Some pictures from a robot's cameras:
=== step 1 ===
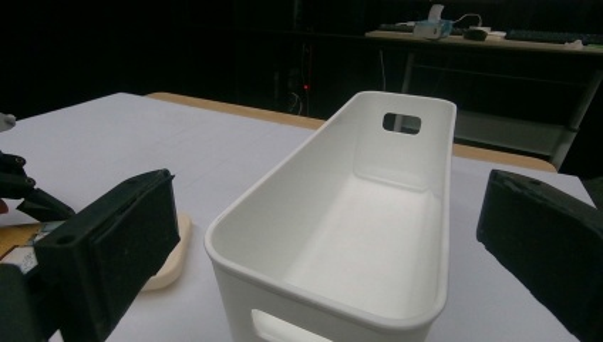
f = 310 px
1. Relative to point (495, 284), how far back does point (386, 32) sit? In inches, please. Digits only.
43.6
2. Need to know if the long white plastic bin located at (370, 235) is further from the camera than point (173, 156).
No.
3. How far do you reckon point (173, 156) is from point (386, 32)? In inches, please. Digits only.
48.4
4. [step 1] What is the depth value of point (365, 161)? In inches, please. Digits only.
14.3
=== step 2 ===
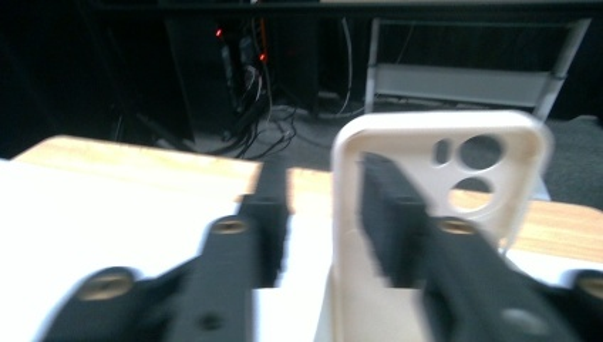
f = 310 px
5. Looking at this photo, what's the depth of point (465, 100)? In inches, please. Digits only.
58.6
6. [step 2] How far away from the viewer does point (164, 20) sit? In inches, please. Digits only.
46.7
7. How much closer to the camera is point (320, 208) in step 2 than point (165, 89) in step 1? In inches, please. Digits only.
48.2
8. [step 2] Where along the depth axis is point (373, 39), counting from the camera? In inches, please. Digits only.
55.7
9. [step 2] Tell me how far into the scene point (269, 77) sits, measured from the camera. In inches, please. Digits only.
78.8
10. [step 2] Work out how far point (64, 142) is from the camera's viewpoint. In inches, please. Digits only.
20.6
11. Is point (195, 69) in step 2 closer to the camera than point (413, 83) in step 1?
Yes.
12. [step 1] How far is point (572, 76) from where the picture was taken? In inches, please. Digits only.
52.8
